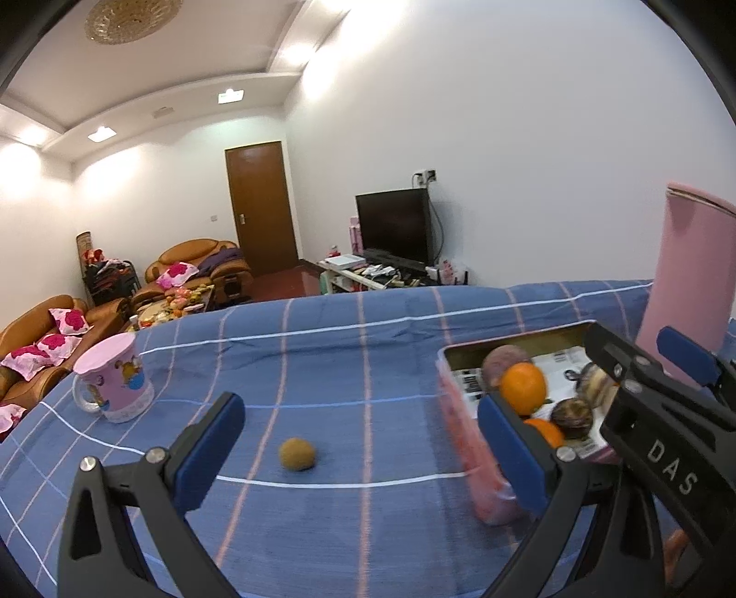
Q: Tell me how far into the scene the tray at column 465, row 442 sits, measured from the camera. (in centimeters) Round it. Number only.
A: 17
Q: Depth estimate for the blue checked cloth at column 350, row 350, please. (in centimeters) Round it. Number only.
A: 30
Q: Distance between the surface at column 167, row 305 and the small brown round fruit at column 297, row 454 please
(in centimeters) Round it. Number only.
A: 208
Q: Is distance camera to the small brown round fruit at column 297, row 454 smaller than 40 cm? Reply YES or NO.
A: YES
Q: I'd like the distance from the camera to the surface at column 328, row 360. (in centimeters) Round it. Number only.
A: 30
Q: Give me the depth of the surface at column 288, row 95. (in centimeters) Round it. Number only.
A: 323
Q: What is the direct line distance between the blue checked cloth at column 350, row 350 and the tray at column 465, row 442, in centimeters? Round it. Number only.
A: 16
